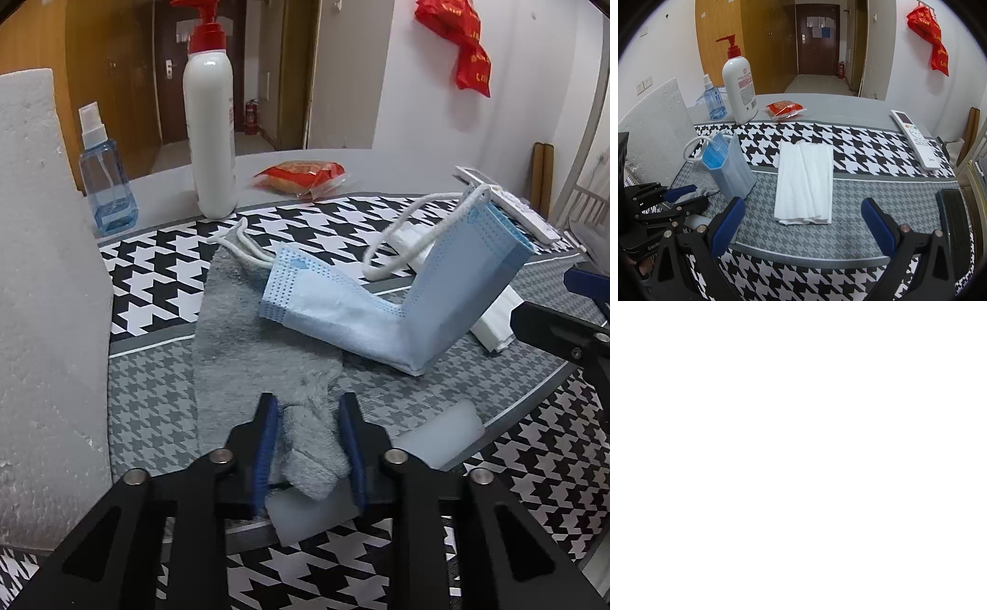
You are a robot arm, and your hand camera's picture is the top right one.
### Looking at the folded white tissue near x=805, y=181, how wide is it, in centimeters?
approx. 6.7 cm

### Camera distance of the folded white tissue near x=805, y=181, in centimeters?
approx. 16.5 cm

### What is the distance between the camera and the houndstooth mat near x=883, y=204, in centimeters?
approx. 15.3 cm

